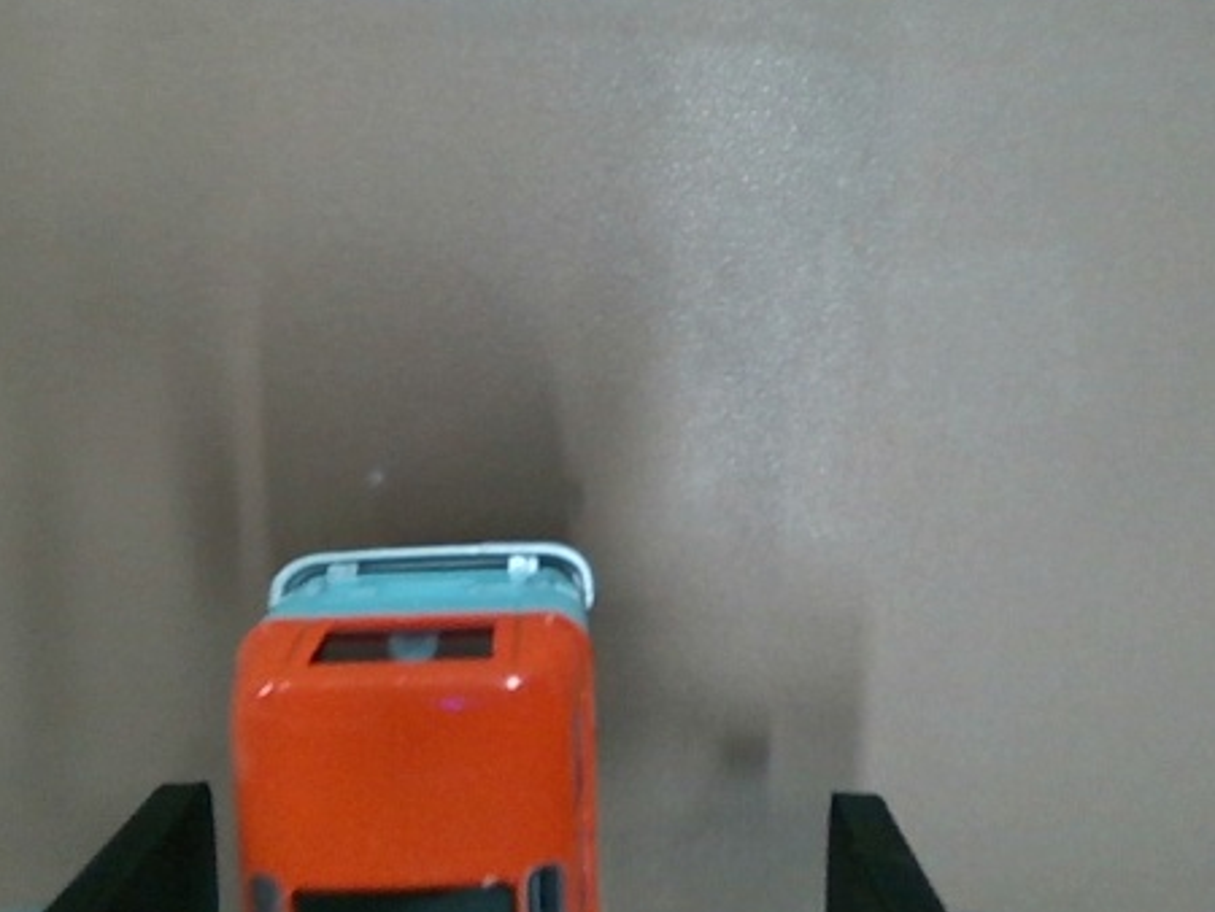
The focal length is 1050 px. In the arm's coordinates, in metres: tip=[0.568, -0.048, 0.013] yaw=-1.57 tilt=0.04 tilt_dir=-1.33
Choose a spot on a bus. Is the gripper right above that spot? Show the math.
Bus: at (417, 800)
Going straight down, the gripper lands at: (531, 818)
Offset right in the image ≈ -0.013 m
Offset up in the image ≈ 0.021 m
Image right, in the arm's axes = (cos(yaw), sin(yaw)) = (cos(-1.57), sin(-1.57)) = (0.001, -1.000)
Image up, in the arm's axes = (-sin(yaw), cos(yaw)) = (1.000, 0.001)
Move = offset right · image right + offset up · image up = -0.013 · (0.001, -1.000) + 0.021 · (1.000, 0.001) = (0.021, 0.013) m
Target = tip + move = (0.568, -0.048) + (0.021, 0.013) = (0.589, -0.035) m
Length of the move = √(0.021² + 0.013²) = 0.025 m
Lined up (within 0.02 m)? 0.025 ≥ 0.02, so no
